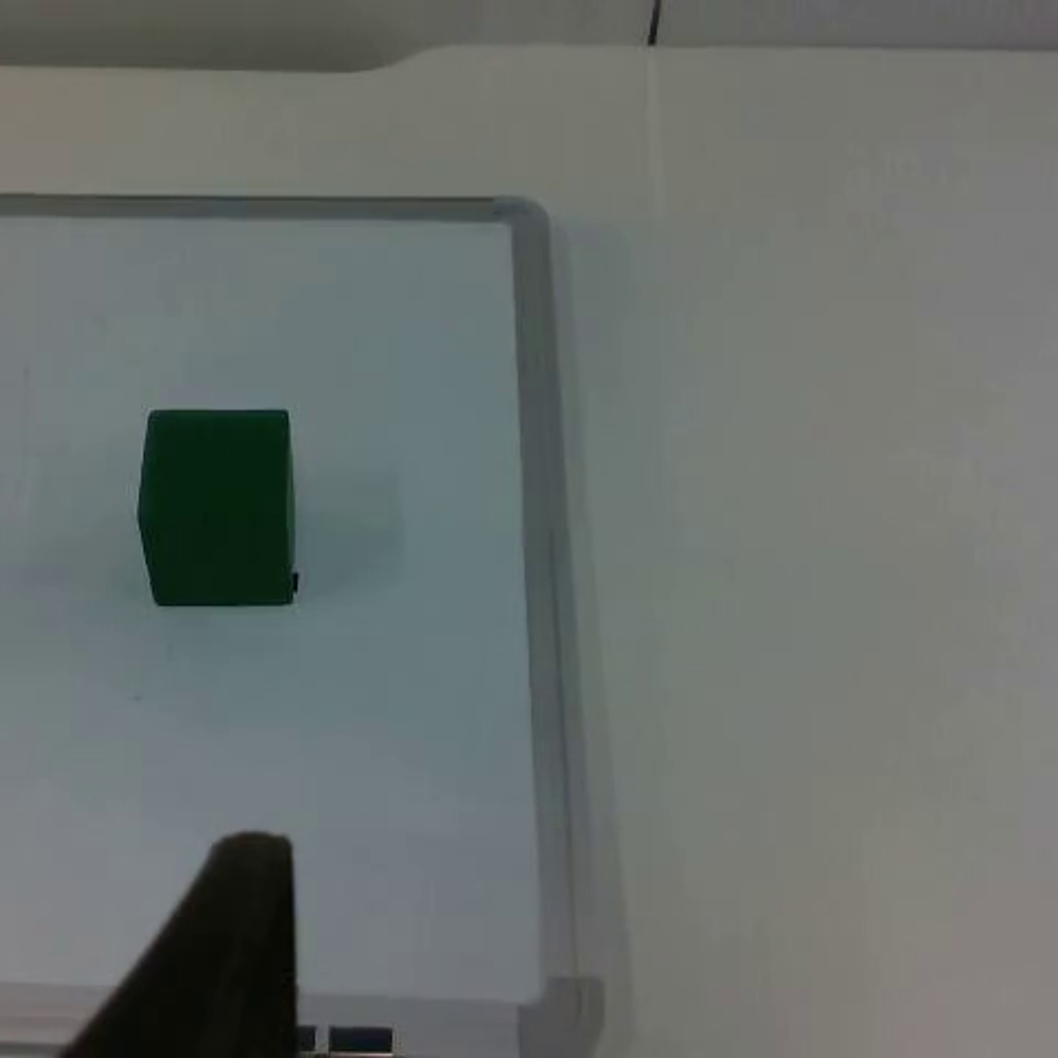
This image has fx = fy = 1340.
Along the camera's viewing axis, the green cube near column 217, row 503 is 430 millimetres out.
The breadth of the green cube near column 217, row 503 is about 50 millimetres.
